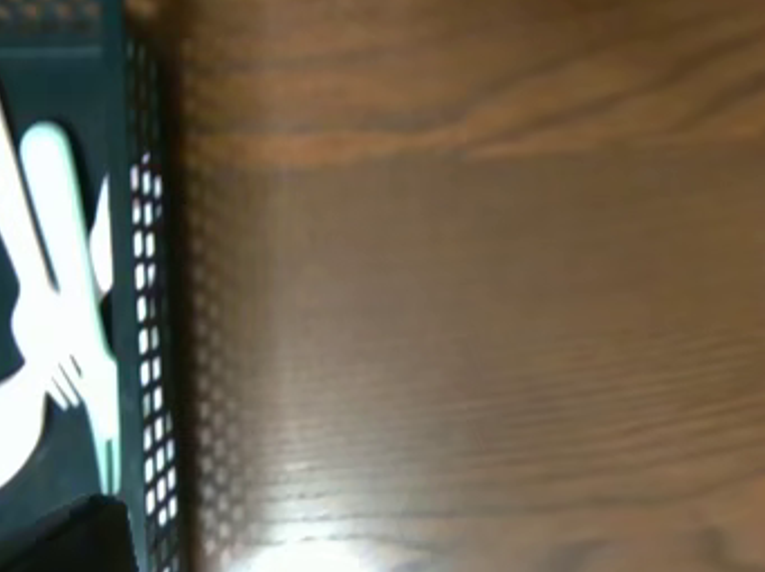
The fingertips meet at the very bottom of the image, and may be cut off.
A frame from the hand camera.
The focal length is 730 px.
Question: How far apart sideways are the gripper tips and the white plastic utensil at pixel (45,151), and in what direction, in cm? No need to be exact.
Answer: 18 cm left

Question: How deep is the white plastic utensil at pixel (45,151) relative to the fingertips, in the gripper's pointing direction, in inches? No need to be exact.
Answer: 10 in

